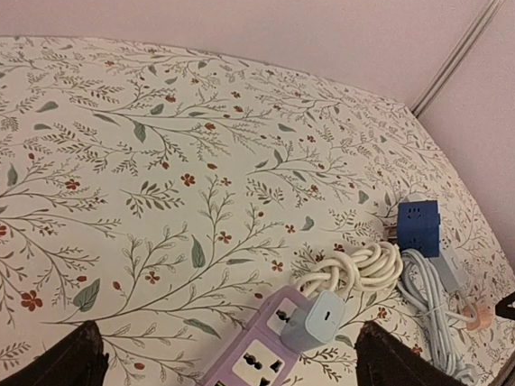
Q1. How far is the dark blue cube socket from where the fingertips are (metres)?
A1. Approx. 0.358 metres

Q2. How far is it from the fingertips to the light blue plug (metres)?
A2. Approx. 0.133 metres

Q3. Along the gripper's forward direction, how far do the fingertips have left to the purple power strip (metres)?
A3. Approx. 0.060 metres

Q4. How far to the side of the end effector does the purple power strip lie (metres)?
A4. 0.013 metres right

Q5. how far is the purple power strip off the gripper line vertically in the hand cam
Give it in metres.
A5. 0.128 metres down

